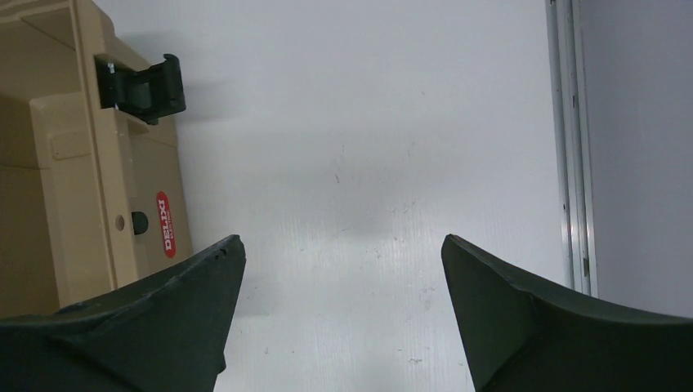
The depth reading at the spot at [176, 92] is 33.2 centimetres.
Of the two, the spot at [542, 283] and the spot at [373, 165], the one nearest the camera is the spot at [542, 283].
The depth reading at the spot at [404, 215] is 46.8 centimetres.
